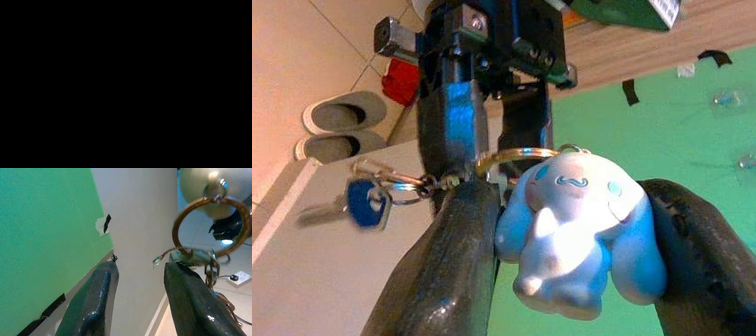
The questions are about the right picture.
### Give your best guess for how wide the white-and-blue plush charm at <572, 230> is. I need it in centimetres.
Probably around 3.8 centimetres.

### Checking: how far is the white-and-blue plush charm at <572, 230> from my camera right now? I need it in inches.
Somewhere near 3.1 inches.

